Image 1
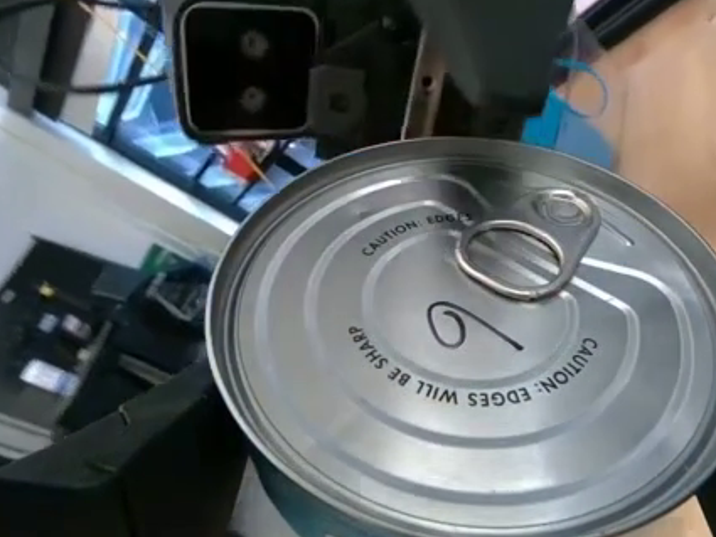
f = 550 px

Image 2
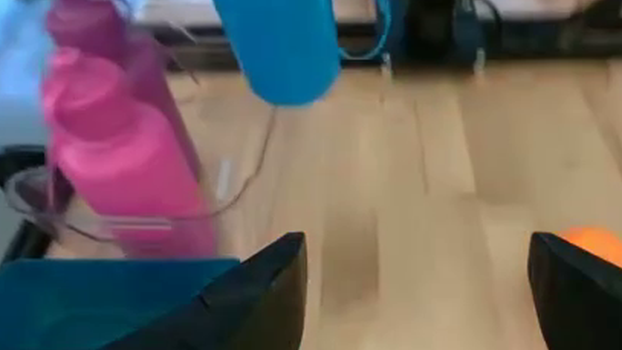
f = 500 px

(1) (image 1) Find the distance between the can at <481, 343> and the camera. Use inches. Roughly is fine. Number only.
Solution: 3
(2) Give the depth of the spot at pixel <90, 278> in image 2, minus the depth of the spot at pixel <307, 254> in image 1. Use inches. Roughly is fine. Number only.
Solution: 11
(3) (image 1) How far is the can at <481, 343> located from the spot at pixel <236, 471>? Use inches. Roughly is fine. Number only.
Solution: 2
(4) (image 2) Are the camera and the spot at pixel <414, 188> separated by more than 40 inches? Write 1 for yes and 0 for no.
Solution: 0
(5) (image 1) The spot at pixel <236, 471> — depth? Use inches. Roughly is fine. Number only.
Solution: 4
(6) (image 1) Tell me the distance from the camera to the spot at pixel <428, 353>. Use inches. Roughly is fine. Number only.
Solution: 3
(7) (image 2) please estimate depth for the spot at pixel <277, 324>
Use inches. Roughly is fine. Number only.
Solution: 3
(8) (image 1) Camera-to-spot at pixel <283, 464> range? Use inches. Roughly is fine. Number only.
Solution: 3
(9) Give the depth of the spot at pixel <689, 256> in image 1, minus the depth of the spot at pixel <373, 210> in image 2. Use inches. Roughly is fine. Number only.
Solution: -14
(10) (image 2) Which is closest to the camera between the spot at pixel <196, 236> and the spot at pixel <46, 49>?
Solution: spot at pixel <196, 236>
